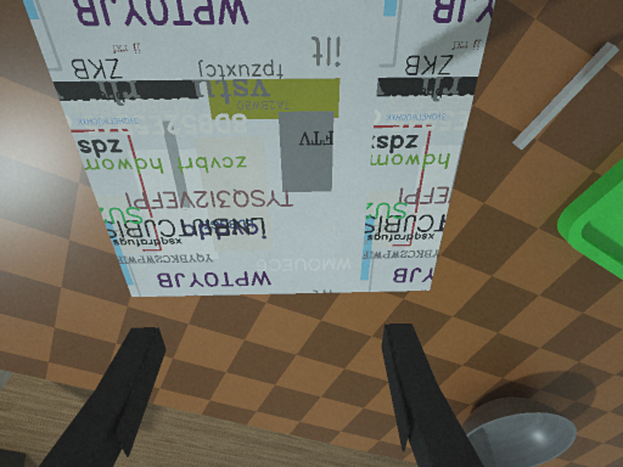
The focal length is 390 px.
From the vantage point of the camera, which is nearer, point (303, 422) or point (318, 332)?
point (318, 332)

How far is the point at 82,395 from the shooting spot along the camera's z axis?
1.691 meters

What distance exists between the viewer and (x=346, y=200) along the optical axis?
23.5 cm

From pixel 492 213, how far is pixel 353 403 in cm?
21.6

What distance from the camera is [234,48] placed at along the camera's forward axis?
186 millimetres

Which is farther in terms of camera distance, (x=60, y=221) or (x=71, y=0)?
(x=60, y=221)

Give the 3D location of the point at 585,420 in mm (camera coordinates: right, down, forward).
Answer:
(269, 183, 386)

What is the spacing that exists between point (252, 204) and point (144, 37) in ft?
0.329

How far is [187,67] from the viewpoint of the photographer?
0.190 metres

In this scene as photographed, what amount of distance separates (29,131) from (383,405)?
339 mm

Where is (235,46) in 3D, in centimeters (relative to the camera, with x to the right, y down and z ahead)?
(-3.6, -8.8, 18.6)

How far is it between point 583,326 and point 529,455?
0.155m

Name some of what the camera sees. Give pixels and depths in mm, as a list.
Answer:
- bowl [518,432]: 381 mm

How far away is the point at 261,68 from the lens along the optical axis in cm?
19.2

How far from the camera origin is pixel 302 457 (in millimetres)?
2052

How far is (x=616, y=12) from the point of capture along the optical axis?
182mm

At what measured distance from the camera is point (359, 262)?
263 millimetres
